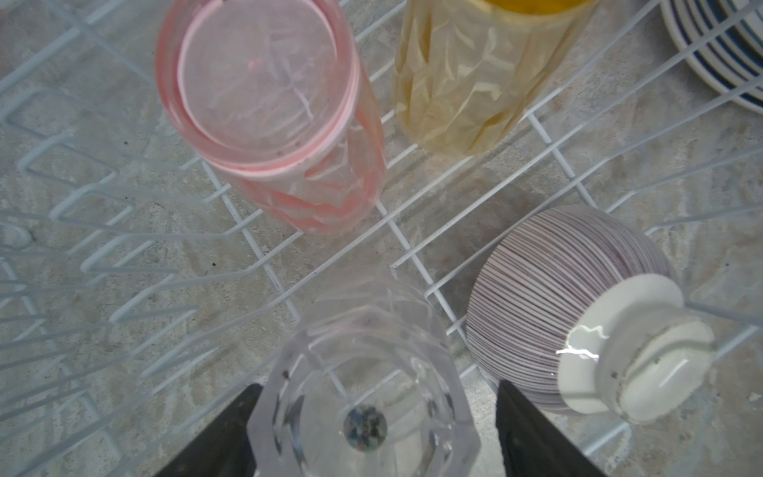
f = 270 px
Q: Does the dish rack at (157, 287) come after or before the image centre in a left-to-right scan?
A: before
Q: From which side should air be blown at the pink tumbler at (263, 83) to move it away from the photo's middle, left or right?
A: right
